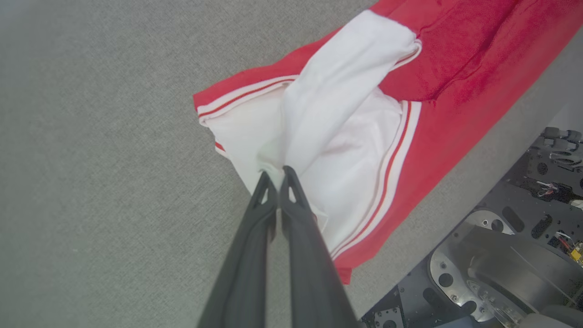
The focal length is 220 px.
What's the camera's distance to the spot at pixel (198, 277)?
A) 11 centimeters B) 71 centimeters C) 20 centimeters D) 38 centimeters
C) 20 centimeters
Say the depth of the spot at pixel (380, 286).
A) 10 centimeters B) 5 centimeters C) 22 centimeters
C) 22 centimeters
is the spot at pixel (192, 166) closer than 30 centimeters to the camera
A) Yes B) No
A) Yes
